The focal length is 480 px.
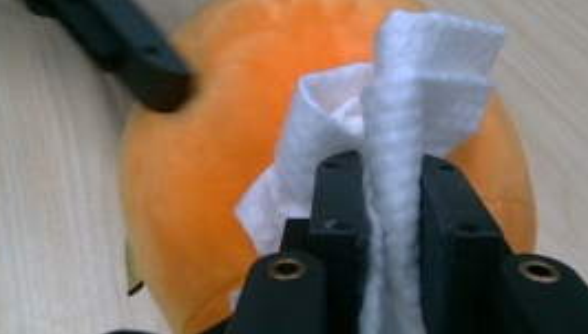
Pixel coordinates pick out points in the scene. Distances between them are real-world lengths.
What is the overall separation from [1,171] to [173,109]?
0.446 ft

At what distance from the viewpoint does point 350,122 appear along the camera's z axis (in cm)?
9.5

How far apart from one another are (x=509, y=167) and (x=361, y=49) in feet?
0.178

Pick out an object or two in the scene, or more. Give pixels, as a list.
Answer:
- folded white wipe (421, 80)

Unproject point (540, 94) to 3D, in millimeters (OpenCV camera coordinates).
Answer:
(137, -41, 255)

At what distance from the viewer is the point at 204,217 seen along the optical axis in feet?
0.328

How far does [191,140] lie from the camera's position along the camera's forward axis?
10.4cm

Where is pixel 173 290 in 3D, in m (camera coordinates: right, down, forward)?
(-0.026, 0.027, 0.107)

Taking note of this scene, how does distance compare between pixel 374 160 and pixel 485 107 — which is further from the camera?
pixel 485 107

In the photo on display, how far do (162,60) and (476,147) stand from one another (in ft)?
0.259

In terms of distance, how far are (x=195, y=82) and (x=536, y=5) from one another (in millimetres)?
290

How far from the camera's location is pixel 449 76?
102 millimetres

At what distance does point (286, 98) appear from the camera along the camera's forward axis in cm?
10.1

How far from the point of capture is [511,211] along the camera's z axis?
0.119m

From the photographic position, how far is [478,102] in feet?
0.374

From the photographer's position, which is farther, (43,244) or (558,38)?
(558,38)

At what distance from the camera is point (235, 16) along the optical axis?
116 mm

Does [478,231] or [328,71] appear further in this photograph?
[328,71]
